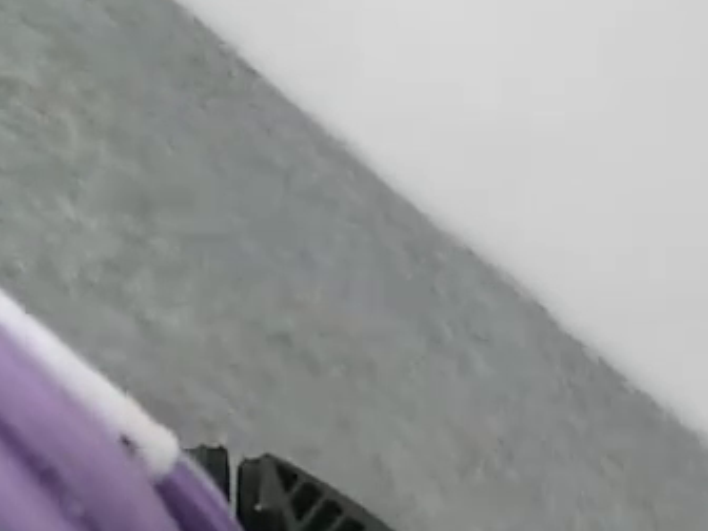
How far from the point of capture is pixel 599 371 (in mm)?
410

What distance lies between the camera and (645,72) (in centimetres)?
32.7

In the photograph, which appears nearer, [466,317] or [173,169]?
[173,169]

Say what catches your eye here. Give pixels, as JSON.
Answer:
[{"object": "cord", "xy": [43, 441]}]

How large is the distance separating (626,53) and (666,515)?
185 millimetres

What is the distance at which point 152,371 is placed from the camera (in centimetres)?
27.6

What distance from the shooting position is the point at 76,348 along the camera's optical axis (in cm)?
26.4

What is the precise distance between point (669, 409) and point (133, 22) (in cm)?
27.2

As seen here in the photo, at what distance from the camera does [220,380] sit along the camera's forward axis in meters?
0.29

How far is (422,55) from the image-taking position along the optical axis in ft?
1.13

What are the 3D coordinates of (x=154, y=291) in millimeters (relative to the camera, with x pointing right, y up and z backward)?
(-62, -8, -291)

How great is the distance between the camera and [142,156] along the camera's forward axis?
0.32 m

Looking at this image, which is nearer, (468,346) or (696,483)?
(468,346)

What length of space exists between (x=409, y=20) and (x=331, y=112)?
0.161 feet

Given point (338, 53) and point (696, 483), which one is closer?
point (338, 53)

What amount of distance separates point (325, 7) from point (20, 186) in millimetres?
128

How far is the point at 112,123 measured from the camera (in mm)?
317

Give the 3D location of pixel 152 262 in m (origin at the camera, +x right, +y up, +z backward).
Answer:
(-0.063, 0.001, -0.297)
